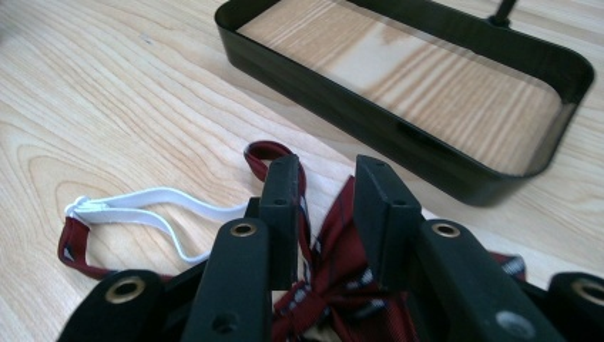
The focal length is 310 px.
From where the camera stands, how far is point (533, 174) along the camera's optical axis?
0.124 meters

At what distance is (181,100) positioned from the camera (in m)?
0.197

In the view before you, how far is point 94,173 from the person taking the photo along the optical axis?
0.558ft

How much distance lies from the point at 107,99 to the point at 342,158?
0.517ft

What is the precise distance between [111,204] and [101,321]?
11.5cm

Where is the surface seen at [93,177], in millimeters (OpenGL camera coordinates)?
(-114, -4, -168)

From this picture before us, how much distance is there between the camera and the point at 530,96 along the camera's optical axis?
0.565ft

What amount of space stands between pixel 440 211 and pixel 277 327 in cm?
9.2

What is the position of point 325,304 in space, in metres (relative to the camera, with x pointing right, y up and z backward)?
(0.009, -0.050, -0.116)

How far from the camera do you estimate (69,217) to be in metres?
0.139

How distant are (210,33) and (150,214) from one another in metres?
0.151

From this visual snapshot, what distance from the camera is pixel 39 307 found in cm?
13.4

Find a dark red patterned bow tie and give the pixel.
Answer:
[341, 289]

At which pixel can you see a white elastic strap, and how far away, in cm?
(143, 200), 15.7 cm

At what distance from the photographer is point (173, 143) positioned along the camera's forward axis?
0.179m

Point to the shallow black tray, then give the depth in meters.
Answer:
(342, 107), 0.162 meters

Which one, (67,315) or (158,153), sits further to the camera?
(158,153)

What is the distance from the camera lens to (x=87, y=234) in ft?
0.482

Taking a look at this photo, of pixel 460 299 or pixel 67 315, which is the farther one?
pixel 67 315

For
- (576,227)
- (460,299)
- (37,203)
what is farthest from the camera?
(37,203)
